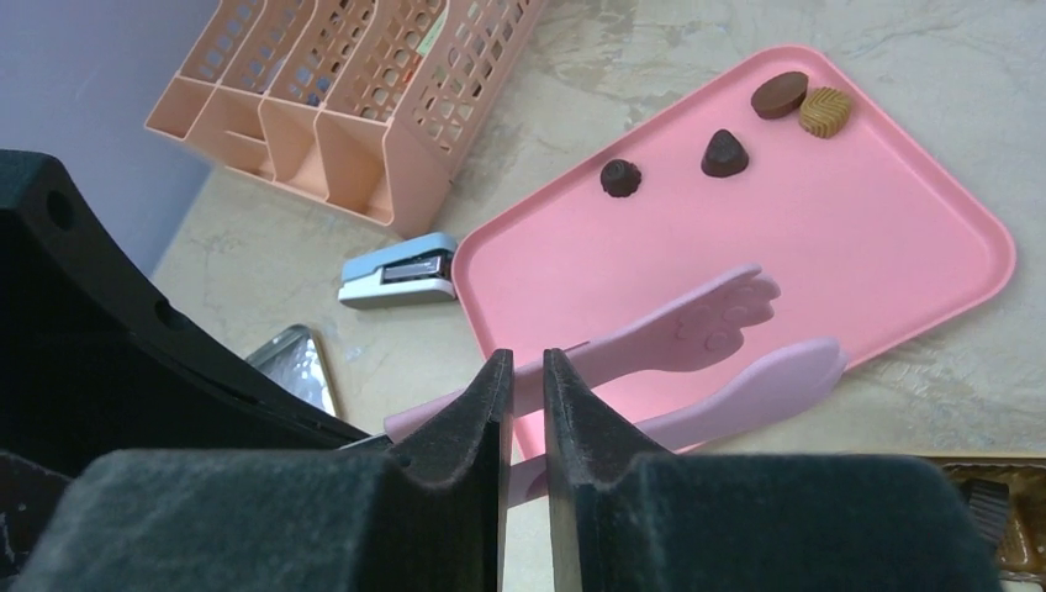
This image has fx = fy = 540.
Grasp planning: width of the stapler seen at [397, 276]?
4.8 cm.
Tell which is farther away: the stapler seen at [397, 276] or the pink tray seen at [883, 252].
The stapler.
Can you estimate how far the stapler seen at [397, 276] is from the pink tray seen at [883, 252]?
33.7 cm.
